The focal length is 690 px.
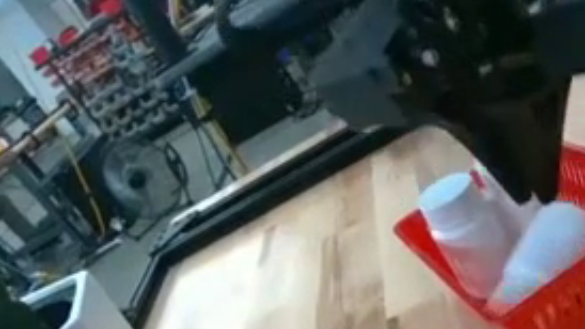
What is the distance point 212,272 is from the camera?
0.74m

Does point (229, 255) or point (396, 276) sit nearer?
point (396, 276)

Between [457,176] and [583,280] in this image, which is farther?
[457,176]

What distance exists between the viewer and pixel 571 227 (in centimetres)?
34.8

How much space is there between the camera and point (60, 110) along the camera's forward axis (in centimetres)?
397.8

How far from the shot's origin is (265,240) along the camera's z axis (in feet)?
2.42

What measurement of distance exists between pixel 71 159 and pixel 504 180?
3.82 meters

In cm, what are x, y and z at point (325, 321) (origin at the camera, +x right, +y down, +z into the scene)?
(2.5, 11.9, 51.6)

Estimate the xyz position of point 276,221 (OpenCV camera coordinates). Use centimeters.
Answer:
(-1.6, 6.3, 76.9)

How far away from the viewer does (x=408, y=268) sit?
0.51m

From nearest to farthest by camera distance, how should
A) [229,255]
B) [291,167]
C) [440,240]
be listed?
[440,240], [229,255], [291,167]

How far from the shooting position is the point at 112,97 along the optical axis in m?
3.94

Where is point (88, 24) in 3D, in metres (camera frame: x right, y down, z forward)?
(-1.080, -0.736, 3.985)

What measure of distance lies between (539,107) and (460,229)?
0.09 meters

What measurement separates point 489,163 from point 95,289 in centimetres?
25.1

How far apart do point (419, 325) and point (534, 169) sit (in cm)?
14.4

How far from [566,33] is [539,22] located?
1.8 cm

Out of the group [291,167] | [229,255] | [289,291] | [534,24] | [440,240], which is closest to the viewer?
[534,24]

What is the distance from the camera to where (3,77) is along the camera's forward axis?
4138mm

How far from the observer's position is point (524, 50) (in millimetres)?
305

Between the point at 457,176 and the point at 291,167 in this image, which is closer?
the point at 457,176

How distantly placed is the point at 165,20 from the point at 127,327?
2.893 ft

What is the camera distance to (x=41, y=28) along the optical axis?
4158 mm
